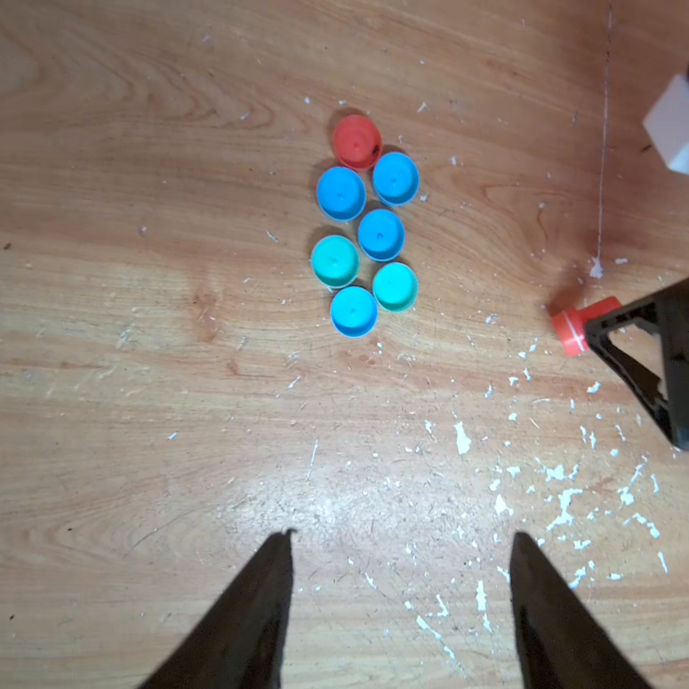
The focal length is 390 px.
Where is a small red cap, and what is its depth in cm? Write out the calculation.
Pixel: (357, 142)
Opposite edges: (335, 131), (379, 153)
Span in pixels = sqrt((379 - 335)^2 + (153 - 131)^2) = 49 px
True span: about 2.6 cm
Depth = focal length * true span / span in pixels = 390 * 2.6 / 49 = 20.7 cm
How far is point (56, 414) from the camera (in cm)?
19.0
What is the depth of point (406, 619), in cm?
24.8
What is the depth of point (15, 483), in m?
0.188
